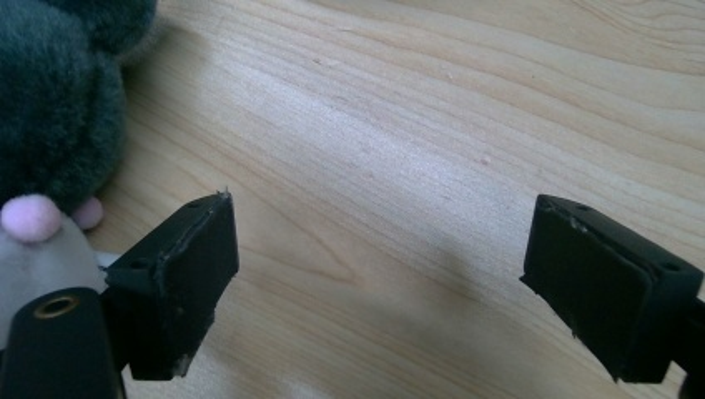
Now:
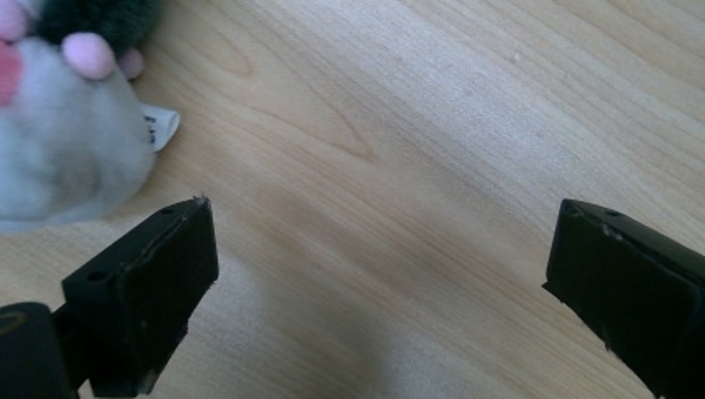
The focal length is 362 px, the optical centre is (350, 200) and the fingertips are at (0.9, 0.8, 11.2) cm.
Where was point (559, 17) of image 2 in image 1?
[519, 117]
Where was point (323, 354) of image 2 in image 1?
out of view
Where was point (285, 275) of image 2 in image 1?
out of view
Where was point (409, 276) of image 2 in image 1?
out of view
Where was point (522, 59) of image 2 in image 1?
[493, 159]
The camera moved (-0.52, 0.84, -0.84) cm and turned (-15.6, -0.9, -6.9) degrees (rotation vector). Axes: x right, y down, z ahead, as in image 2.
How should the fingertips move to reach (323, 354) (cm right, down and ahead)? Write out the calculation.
Match in image 1: out of view, so can't triangulate
Depth by eye ~ 12.7 cm
Right of the camera = (x - centre x) * depth / focal length = (323 - 350) * 12.7 / 362 = -0.9 cm
Down from the camera = (y - centre y) * depth / focal length = (354 - 200) * 12.7 / 362 = 5.4 cm
Offset = (right, down, depth) - fingertips = (-0.9, 5.4, 12.7) - (0.9, 0.8, 11.2) = (-1.8, 4.6, 1.5) cm
Between the fingers? no
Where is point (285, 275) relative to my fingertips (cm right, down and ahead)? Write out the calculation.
Match in image 1: out of view, so can't triangulate
Depth by eye ~ 12.4 cm
Right of the camera = (x - centre x) * depth / focal length = (285 - 350) * 12.4 / 362 = -2.2 cm
Down from the camera = (y - centre y) * depth / focal length = (275 - 200) * 12.4 / 362 = 2.6 cm
Offset = (right, down, depth) - fingertips = (-2.2, 2.6, 12.4) - (0.9, 0.8, 11.2) = (-3.1, 1.8, 1.2) cm
Between the fingers? no
